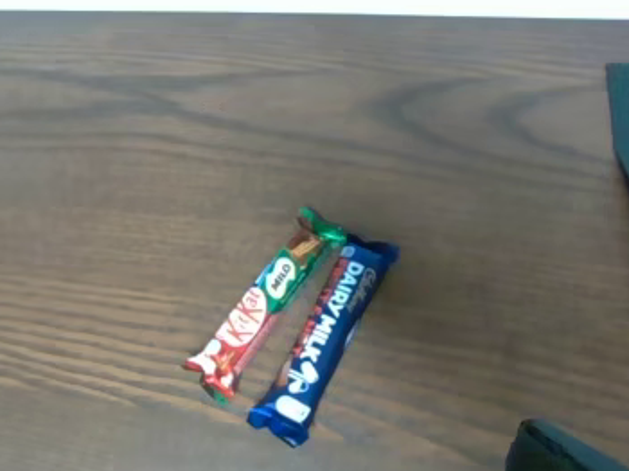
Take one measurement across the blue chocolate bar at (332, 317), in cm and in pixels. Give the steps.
Actual size: about 13.9 cm
Edge pixels: (274, 434), (369, 243)
Apparent size = sqrt((369 - 274)^2 + (434 - 243)^2) = 213 px
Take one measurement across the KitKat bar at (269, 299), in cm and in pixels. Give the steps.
Actual size: about 13.8 cm
Edge pixels: (204, 385), (328, 223)
Apparent size = sqrt((328 - 204)^2 + (385 - 223)^2) = 204 px
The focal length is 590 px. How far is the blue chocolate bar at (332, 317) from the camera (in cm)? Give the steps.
Depth = focal length * actual size / apparent size = 590 * 13.9 / 213 = 38.5 cm
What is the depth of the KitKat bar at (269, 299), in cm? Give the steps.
Depth = focal length * actual size / apparent size = 590 * 13.8 / 204 = 39.9 cm
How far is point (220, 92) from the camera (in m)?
0.490
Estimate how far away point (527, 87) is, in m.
0.445
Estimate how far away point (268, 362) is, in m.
0.385
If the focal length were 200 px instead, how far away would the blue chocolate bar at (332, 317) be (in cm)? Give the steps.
Depth = focal length * actual size / apparent size = 200 * 13.9 / 213 = 13.1 cm
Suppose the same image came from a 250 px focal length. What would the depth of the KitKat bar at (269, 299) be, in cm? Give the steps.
Depth = focal length * actual size / apparent size = 250 * 13.8 / 204 = 16.9 cm
